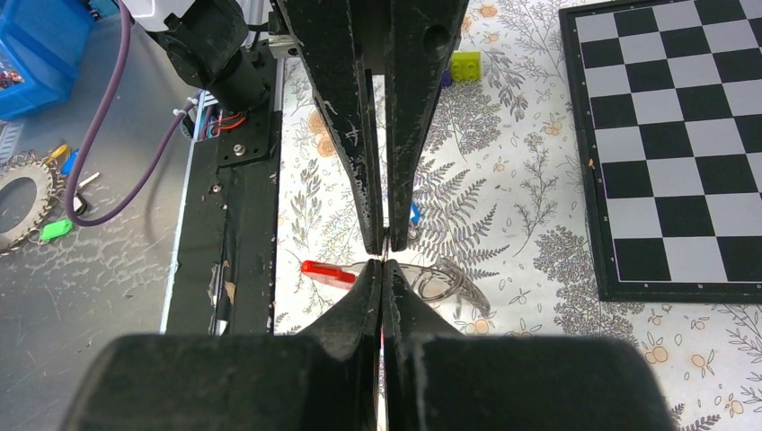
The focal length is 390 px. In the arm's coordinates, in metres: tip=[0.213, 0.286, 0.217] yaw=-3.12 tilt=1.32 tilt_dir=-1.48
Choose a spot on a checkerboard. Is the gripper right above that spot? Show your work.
Checkerboard: pixel (665, 57)
Where the gripper would land: (445, 342)
Gap right in the image ≈ 0.227 m
Gap up in the image ≈ 0.247 m
Image right, in the arm's axes = (cos(yaw), sin(yaw)) = (cos(-3.12), sin(-3.12)) = (-1.000, -0.022)
Image up, in the arm's axes = (-sin(yaw), cos(yaw)) = (0.022, -1.000)
Move = gap right × image right + gap up × image up = 0.227 × (-1.000, -0.022) + 0.247 × (0.022, -1.000) = (-0.222, -0.252) m
Goal = tip + move = (0.213, 0.286) + (-0.222, -0.252) = (-0.009, 0.034) m
Distance to move = √((-0.222)² + (-0.252)²) = 0.336 m
Lined up (within 0.02 m)? 0.336 ≥ 0.02, so no
